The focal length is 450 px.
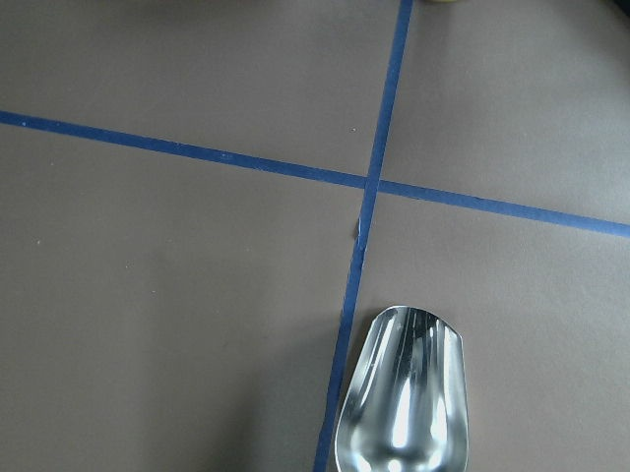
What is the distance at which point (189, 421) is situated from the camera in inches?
14.44

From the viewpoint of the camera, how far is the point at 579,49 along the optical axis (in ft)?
1.221

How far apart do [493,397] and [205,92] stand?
341mm

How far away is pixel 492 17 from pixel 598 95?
108 millimetres

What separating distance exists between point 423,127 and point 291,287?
0.554 feet

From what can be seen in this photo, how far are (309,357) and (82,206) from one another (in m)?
0.221

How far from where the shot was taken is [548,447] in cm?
36.9

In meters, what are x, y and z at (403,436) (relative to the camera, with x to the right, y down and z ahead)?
(0.066, 0.153, 0.344)

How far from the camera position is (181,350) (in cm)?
36.7

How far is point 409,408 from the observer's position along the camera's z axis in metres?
0.347

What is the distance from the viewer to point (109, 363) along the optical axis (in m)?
0.367

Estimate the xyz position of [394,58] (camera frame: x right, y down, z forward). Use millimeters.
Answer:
(64, -144, 371)

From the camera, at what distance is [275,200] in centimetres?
36.9

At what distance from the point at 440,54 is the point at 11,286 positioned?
39.6cm

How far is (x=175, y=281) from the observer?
1.207 feet

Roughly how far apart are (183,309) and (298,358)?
0.332 feet

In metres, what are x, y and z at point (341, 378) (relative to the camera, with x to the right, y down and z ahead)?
(0.020, 0.116, 0.368)

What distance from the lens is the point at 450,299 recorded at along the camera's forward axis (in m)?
0.369
